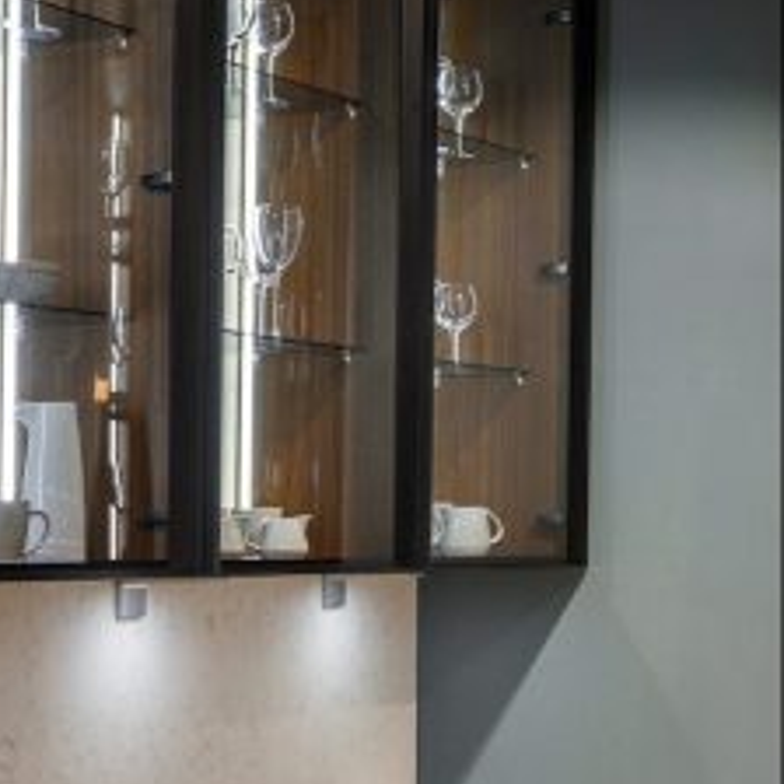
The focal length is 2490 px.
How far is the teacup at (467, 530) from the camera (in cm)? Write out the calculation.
Endpoints: (430, 530), (504, 530)
True size ≈ 10.9 cm
Size in pixels = 504 − 430 = 74 px
Distance from the camera = focal length × true size / size in pixels = 2490 × 10.9 / 74 = 366.8 cm
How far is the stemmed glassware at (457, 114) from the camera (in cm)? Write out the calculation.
Endpoints: (459, 62), (459, 158)
True size ≈ 14.2 cm
Size in pixels = 158 − 62 = 96 px
Distance from the camera = focal length × true size / size in pixels = 2490 × 14.2 / 96 = 368.3 cm
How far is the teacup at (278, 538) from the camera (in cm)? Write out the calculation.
Endpoints: (253, 542), (309, 542)
True size ≈ 7.4 cm
Size in pixels = 309 − 253 = 56 px
Distance from the camera = focal length × true size / size in pixels = 2490 × 7.4 / 56 = 329.0 cm
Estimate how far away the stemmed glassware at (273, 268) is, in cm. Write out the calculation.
Endpoints: (279, 203), (270, 335)
True size ≈ 17.2 cm
Size in pixels = √((279 − 270)² + (335 − 203)²) = 132 px
Distance from the camera = focal length × true size / size in pixels = 2490 × 17.2 / 132 = 324.5 cm
